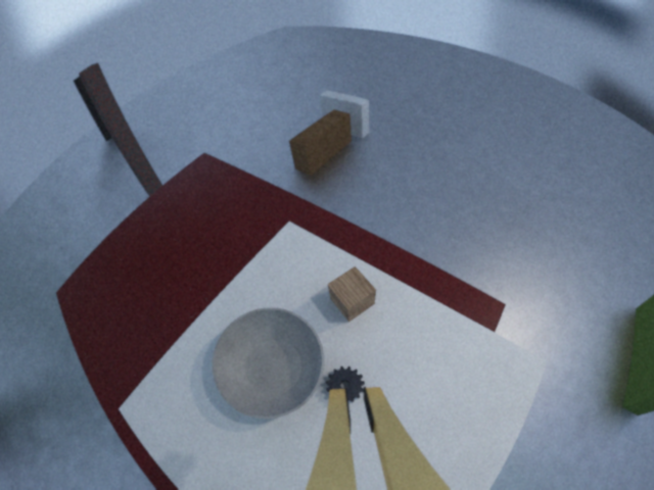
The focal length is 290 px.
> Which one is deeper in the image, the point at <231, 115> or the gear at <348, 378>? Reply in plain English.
The point at <231, 115>.
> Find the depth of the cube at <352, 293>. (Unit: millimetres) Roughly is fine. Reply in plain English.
It's about 355mm away.
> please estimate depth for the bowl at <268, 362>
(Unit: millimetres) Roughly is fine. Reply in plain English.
Estimated at 350mm.
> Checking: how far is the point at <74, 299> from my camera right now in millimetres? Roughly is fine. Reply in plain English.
Roughly 439mm.
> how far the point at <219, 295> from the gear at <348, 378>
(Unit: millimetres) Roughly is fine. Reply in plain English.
The distance is about 232mm.
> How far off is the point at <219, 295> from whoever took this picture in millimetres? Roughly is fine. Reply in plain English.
421mm from the camera.
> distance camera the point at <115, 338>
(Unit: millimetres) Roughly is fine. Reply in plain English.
I'd say 385mm.
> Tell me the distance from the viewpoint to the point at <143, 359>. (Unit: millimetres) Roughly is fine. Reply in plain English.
362mm, roughly.
